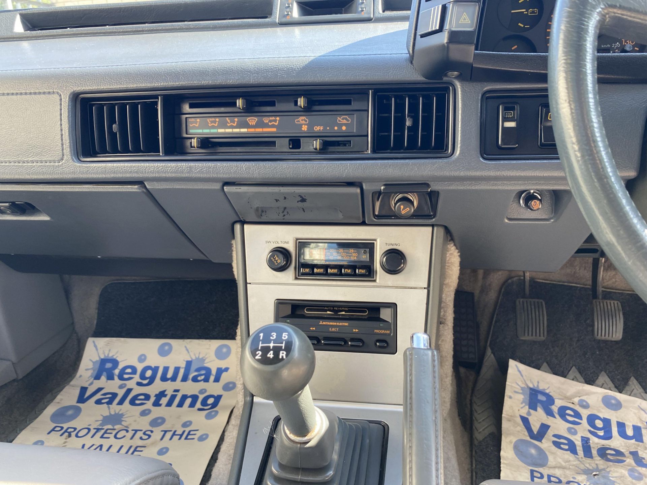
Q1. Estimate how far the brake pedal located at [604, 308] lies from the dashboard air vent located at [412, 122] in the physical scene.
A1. Approx. 0.630 m.

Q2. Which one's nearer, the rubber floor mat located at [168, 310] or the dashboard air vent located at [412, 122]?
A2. The dashboard air vent.

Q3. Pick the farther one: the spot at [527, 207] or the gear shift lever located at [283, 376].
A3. The spot at [527, 207].

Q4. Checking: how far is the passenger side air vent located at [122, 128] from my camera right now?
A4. Approx. 0.880 m.

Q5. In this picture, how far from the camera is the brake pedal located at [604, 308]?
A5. Approx. 1.246 m.

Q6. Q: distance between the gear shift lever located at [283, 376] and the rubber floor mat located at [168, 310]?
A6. Approx. 0.738 m.

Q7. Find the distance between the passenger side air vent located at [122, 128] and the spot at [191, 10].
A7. Approx. 0.219 m.

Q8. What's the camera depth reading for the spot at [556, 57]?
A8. Approx. 0.605 m.

